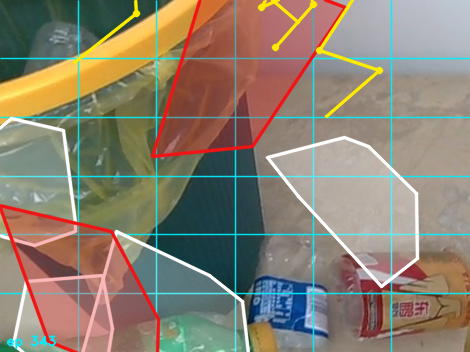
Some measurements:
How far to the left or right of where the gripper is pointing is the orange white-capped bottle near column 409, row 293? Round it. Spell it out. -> Right fourteen centimetres.
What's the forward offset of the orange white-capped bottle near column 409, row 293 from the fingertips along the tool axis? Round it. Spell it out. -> Twenty-one centimetres.
